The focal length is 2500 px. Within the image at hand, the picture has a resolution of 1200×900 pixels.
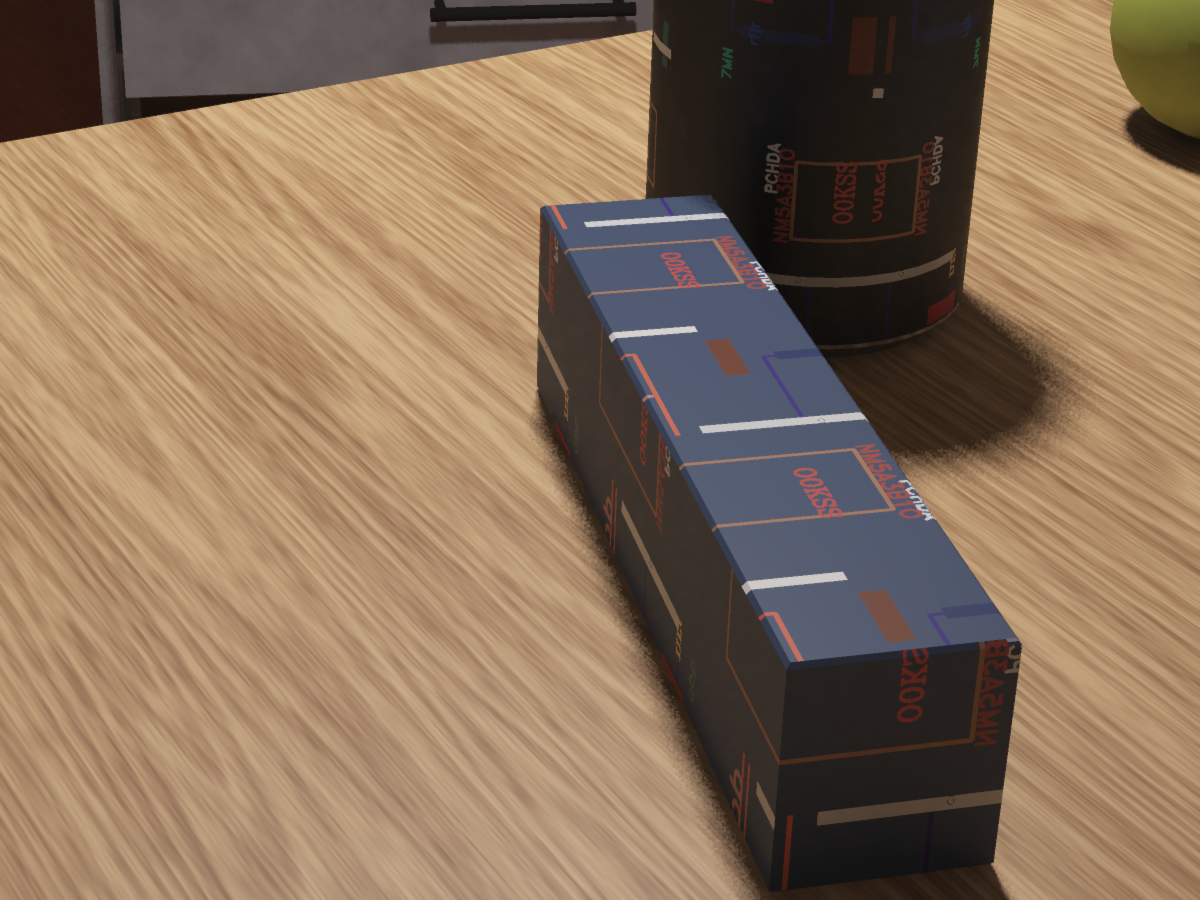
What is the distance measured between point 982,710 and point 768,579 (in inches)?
1.51

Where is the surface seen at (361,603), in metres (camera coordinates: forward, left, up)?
(0.458, 0.044, -0.028)

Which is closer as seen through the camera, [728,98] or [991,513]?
[991,513]

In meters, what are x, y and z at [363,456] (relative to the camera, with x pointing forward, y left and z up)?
(0.507, 0.048, -0.001)

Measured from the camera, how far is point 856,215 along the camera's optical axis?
532 millimetres

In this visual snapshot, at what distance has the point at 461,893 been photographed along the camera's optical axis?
0.386 metres

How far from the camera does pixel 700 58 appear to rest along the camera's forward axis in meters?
0.528

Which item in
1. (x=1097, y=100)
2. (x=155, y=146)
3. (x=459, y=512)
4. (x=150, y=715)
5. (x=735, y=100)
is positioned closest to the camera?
(x=150, y=715)

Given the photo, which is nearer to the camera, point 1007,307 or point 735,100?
point 735,100

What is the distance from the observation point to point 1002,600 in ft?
1.528

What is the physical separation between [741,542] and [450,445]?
127 mm

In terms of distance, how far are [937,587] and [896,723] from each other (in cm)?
2.4

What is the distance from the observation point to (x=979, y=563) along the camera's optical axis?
0.477 metres

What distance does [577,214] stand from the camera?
1.676 ft

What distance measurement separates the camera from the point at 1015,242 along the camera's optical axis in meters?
0.611

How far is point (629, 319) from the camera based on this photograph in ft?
1.536

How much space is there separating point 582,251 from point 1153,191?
20.9 centimetres
